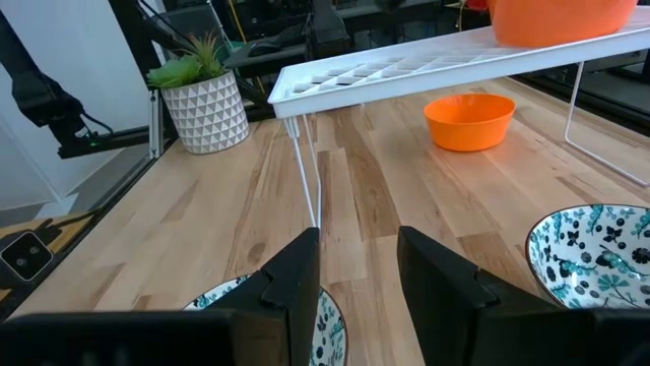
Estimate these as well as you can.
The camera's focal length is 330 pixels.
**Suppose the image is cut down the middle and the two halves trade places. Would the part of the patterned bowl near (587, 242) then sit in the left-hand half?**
yes

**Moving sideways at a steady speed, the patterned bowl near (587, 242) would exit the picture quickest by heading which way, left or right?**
right

